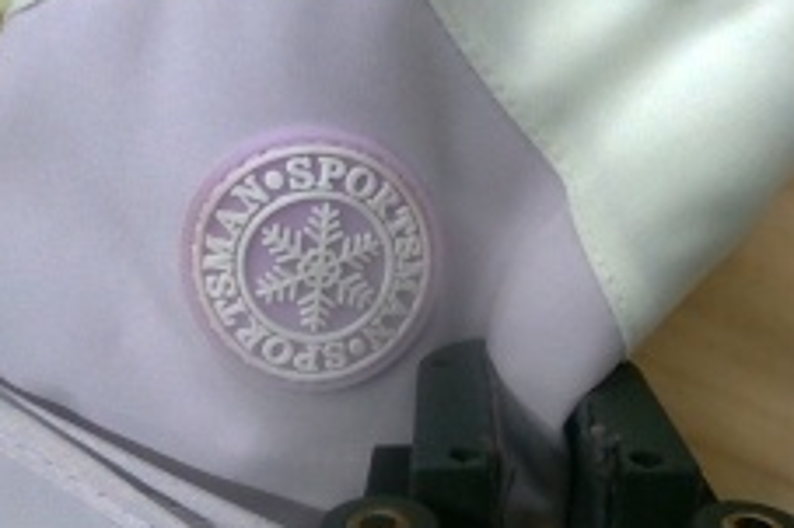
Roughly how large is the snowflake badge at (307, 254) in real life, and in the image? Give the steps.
Physical size ≈ 2.9 cm
Opposite edges: (227, 174), (398, 345)
Apparent size = √((398 - 227)² + (345 - 174)²) = 242 px
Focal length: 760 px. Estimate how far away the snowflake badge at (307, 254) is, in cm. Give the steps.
Distance = focal length · physical size / apparent size = 760 · 2.9 / 242 = 9.1 cm
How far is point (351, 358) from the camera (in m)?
0.097
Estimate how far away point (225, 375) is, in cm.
9.5
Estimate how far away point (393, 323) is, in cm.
9.7
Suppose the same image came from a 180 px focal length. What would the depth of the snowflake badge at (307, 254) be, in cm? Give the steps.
Distance = focal length · physical size / apparent size = 180 · 2.9 / 242 = 2.2 cm
